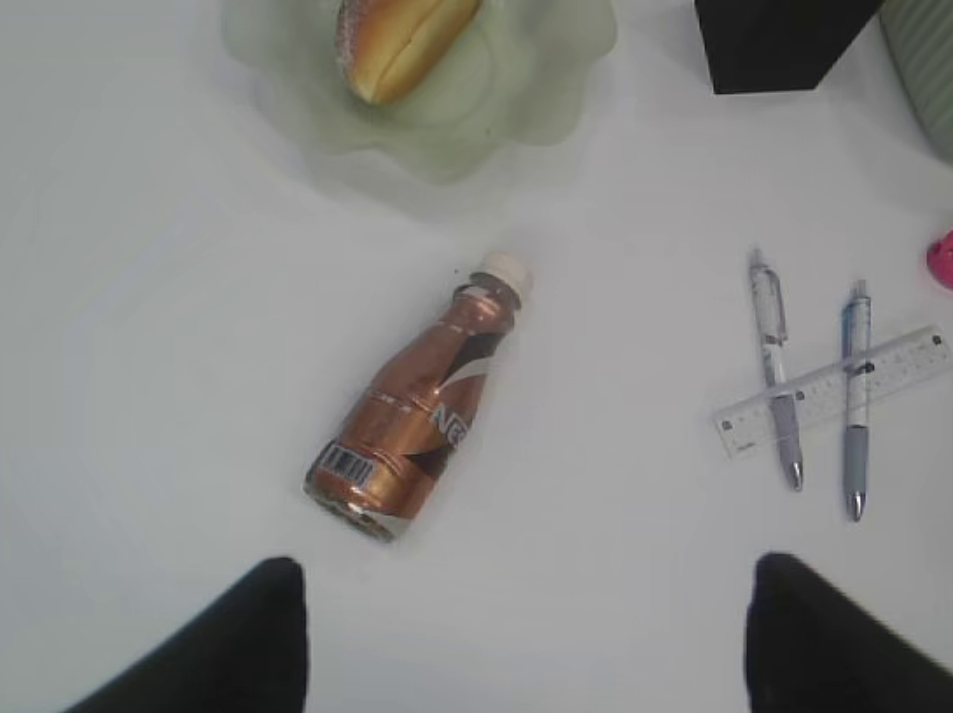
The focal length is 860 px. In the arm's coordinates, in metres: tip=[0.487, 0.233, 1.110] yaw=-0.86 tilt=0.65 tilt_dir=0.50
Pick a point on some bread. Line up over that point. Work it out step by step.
Bread: pixel (392, 42)
Where the gripper would land: (413, 619)
Error right in the image ≈ -0.025 m
Error up in the image ≈ 0.305 m
Image right, in the arm's axes = (cos(yaw), sin(yaw)) = (cos(-0.86), sin(-0.86)) = (0.652, -0.758)
Image up, in the arm's axes = (-sin(yaw), cos(yaw)) = (0.758, 0.652)
Move = error right × image right + error up × image up = -0.025 × (0.652, -0.758) + 0.305 × (0.758, 0.652) = (0.215, 0.218) m
Target = tip + move = (0.487, 0.233) + (0.215, 0.218) = (0.702, 0.451) m
Length of the move = √(0.215² + 0.218²) = 0.306 m
Lined up before the move (within 0.02 m)? 0.306 ≥ 0.02, so no
